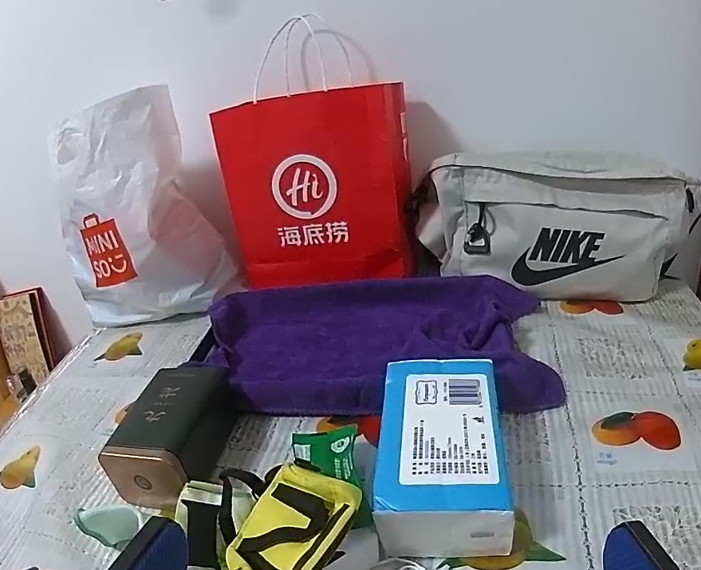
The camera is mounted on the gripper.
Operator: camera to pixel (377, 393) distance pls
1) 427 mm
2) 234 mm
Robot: 1) 427 mm
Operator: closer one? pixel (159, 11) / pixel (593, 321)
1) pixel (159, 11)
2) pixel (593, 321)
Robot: 2) pixel (593, 321)
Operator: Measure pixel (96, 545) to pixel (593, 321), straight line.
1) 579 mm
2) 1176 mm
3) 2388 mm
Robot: 1) 579 mm
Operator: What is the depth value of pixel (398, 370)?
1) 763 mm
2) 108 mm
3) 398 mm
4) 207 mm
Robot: 3) 398 mm
